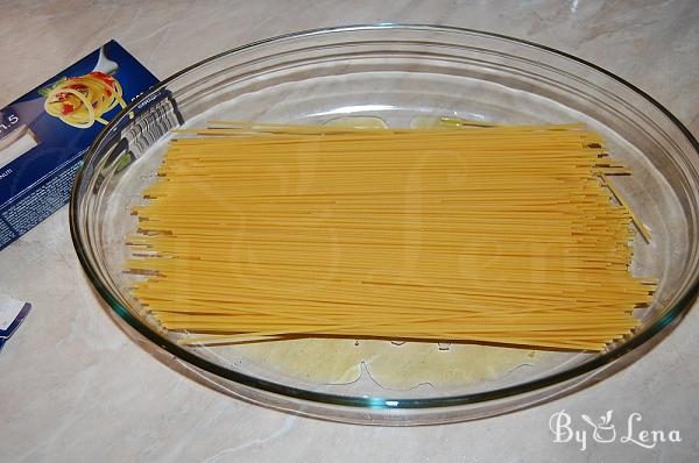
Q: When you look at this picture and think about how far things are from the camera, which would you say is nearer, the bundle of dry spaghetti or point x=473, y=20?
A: The bundle of dry spaghetti
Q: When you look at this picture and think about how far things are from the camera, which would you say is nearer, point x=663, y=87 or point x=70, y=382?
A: Point x=70, y=382
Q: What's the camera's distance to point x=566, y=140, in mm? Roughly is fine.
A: 599 mm
